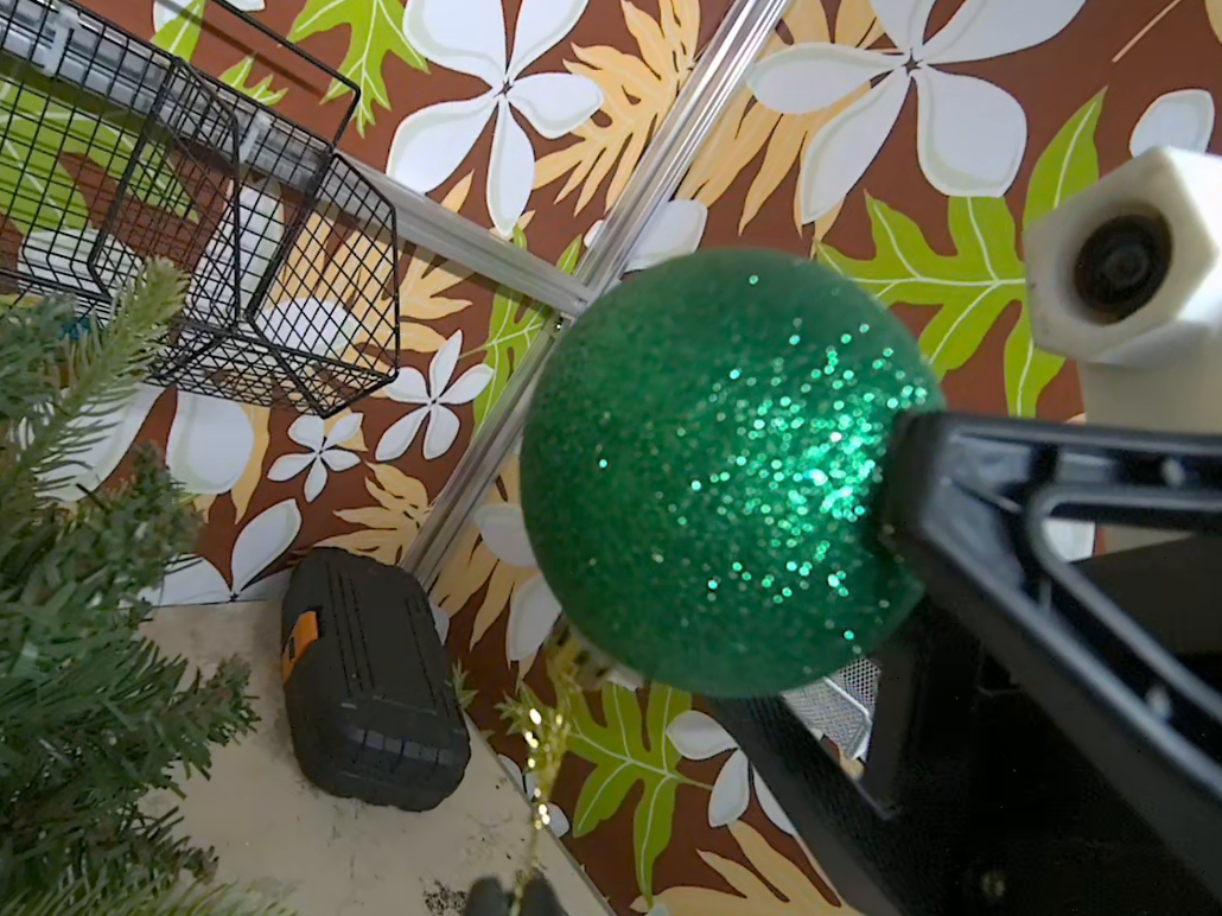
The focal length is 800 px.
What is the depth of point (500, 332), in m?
0.809
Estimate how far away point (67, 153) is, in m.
0.450
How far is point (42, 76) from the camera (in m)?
0.411
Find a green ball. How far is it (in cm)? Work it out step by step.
Position in the image: (731, 386)
Opposite edges: (522, 448), (878, 488)
Apparent span = √((878 - 522)² + (488 - 448)²) = 358 px
Real span ≈ 4.2 cm
Depth = focal length × real span / apparent span = 800 × 4.2 / 358 = 9.4 cm
